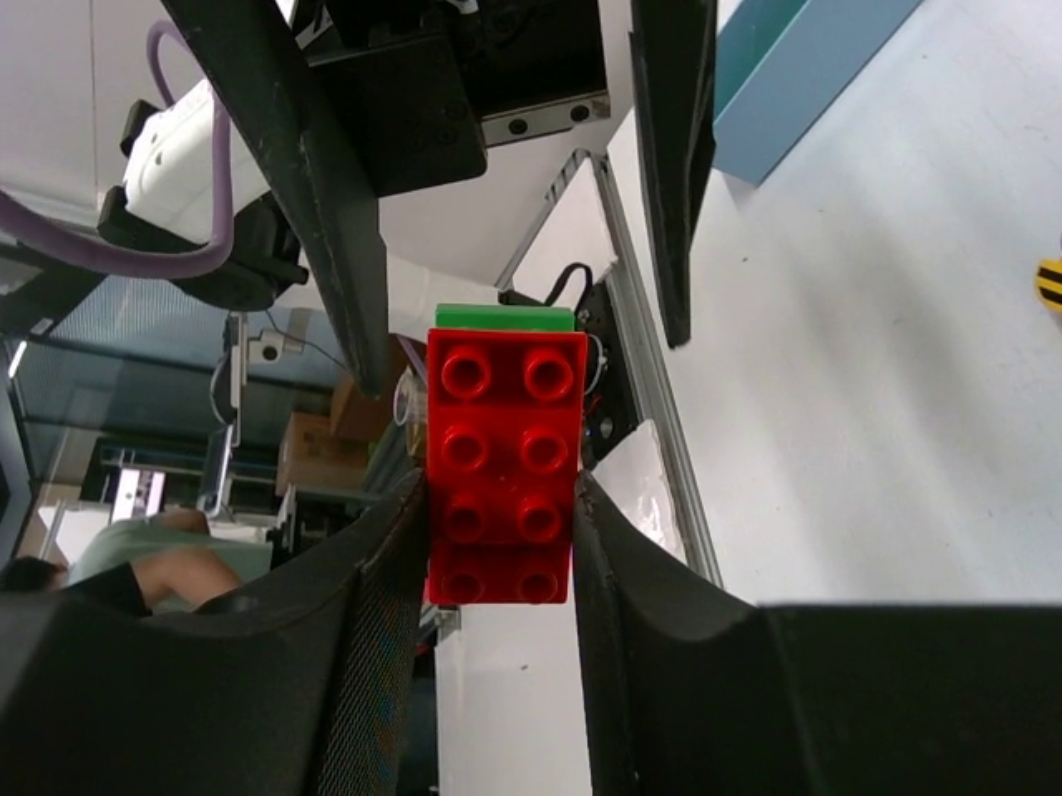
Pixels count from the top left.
Is the red lego's width under 8 centimetres? Reply YES or NO.

YES

What's the distance from my viewpoint to the red lego? Report lengths in centimetres. Round it.

13 centimetres

